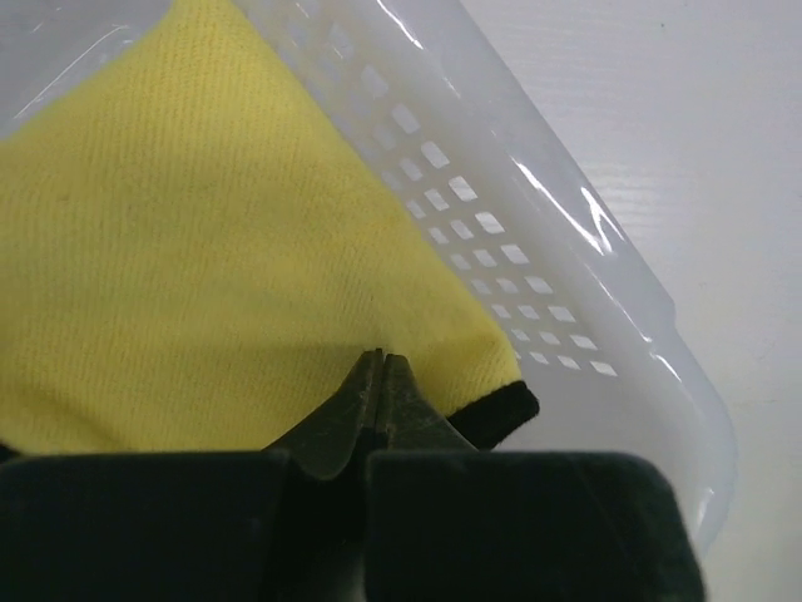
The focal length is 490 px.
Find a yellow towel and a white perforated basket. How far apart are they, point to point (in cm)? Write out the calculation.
Yellow towel: at (207, 256), depth: about 13.7 cm
White perforated basket: at (405, 74), depth: about 9.9 cm
Difference across the image: about 6.4 cm
Depth difference = 13.7 - 9.9 = 3.8 cm
Total distance = sqrt(difference across the image^2 + depth difference^2) = sqrt(6.4^2 + 3.8^2) = 7.4 cm
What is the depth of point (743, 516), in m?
0.275
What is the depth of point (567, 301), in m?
0.122
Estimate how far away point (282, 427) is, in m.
0.150
